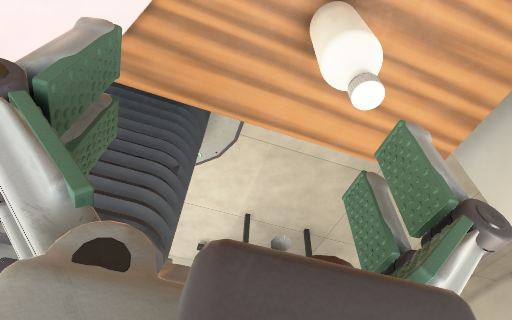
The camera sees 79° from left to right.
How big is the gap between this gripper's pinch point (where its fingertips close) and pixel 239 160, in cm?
152.9

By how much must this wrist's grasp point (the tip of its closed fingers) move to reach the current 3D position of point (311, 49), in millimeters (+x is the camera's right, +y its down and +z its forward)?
(89, -161, 357)

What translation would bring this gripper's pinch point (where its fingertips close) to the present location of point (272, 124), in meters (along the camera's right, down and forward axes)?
(0.033, -0.052, 0.450)

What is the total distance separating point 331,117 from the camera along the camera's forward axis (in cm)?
57.0

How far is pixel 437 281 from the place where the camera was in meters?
0.070

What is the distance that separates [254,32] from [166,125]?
35.1 cm

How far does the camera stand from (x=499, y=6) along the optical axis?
44.3 centimetres

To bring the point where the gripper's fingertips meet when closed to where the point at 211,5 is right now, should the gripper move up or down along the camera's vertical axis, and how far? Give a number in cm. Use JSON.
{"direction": "up", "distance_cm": 21.3}

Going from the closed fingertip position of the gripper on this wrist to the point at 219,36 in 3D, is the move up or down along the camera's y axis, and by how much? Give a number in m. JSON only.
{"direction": "up", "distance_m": 0.178}

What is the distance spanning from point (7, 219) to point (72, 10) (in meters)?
0.495

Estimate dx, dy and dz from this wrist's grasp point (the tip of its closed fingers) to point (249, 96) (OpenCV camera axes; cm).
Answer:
(-1.0, -9.8, 41.4)

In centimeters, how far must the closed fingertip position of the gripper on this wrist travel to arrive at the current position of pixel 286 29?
39.0

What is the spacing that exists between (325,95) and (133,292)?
1.753 ft

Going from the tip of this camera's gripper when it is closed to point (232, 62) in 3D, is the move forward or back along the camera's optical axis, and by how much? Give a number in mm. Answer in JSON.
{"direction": "forward", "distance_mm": 376}

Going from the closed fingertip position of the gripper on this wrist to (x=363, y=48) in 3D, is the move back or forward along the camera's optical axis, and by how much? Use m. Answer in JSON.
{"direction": "forward", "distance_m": 0.194}

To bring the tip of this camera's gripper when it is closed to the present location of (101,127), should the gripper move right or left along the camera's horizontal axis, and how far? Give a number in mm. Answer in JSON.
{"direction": "left", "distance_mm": 57}

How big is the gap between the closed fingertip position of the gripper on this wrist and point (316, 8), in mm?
391

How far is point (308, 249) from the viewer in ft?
6.168

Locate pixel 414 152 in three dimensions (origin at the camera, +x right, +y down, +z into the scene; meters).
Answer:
(0.059, -0.003, 0.116)

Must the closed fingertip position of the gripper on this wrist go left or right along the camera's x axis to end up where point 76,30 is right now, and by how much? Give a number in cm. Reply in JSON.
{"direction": "left", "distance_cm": 5.5}
